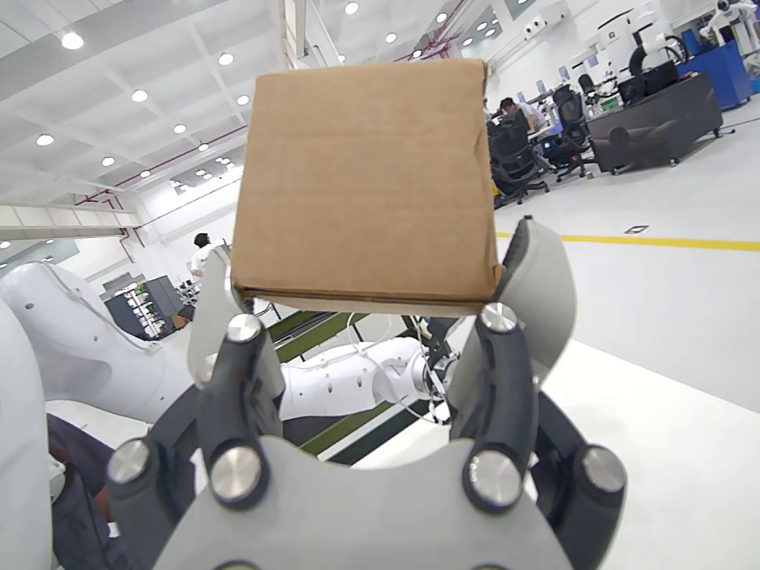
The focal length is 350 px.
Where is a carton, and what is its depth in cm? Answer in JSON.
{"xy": [361, 182], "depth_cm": 10.9}
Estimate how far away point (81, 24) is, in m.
3.317
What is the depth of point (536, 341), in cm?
8.5
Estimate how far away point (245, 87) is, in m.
5.618
